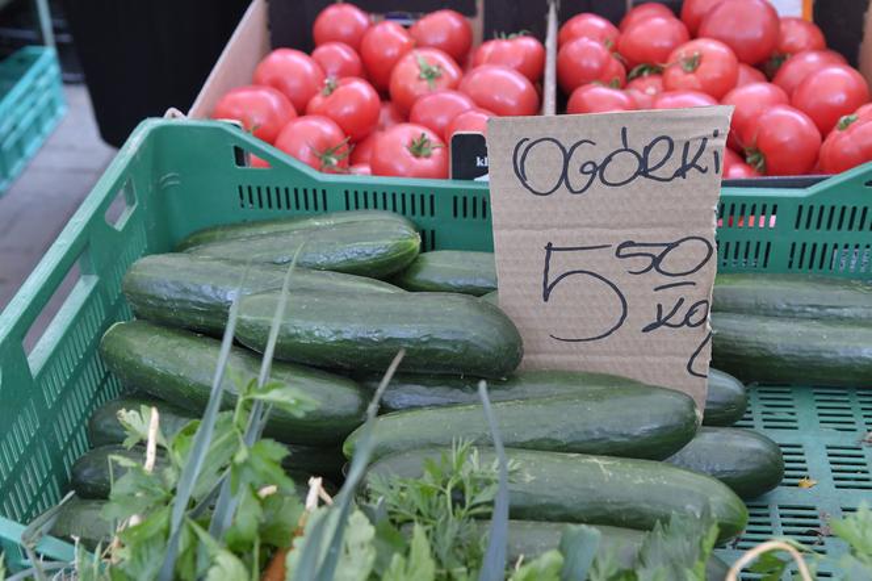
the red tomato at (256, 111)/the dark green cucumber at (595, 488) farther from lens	the red tomato
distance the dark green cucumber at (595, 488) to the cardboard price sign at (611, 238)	6.6in
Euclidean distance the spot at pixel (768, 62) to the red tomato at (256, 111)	19.5in
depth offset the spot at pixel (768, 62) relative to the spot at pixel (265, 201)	12.6in
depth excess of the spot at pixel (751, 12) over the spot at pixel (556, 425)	19.1in
